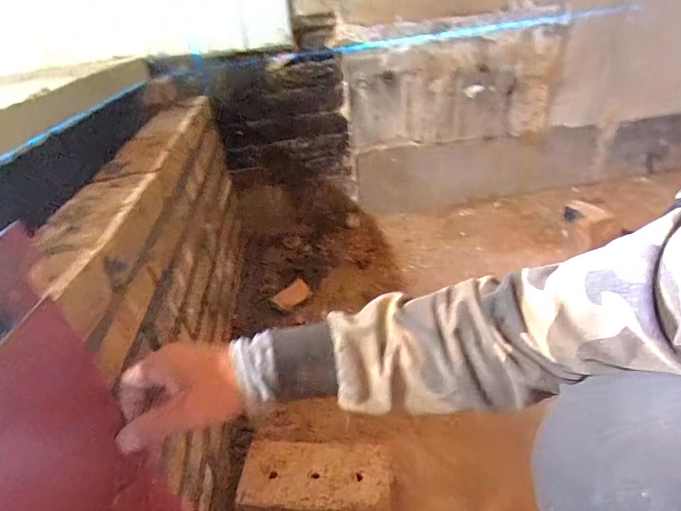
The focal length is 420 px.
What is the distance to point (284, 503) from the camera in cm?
62.3

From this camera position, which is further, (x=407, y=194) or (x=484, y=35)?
(x=407, y=194)

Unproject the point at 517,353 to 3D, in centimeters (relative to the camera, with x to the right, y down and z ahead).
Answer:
(14.4, 8.0, 34.1)

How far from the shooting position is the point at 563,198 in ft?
5.574

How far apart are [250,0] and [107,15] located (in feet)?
1.965

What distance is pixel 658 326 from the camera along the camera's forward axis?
249 millimetres

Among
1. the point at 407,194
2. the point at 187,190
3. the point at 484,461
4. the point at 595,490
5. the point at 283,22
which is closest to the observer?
the point at 595,490

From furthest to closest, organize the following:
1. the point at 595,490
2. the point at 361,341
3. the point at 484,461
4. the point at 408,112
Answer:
the point at 408,112, the point at 484,461, the point at 361,341, the point at 595,490

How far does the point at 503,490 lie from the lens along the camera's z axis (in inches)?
25.51

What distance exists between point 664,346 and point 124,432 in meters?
0.389

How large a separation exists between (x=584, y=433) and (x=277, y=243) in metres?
1.175

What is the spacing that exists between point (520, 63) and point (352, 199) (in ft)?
2.339

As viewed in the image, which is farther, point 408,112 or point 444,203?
point 444,203

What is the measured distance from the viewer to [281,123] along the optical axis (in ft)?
4.574

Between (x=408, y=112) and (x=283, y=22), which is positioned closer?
(x=283, y=22)

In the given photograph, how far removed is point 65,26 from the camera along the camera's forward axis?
1395mm

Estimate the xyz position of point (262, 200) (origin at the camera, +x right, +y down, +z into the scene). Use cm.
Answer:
(-28.2, -19.9, 152.6)

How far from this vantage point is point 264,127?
140.1 cm

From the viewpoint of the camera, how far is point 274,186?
1.505m

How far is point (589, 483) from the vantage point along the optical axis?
0.238 meters

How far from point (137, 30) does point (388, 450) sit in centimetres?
143.9

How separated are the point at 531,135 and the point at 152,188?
138.3 centimetres

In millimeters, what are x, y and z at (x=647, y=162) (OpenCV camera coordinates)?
(1241, -377, 1692)
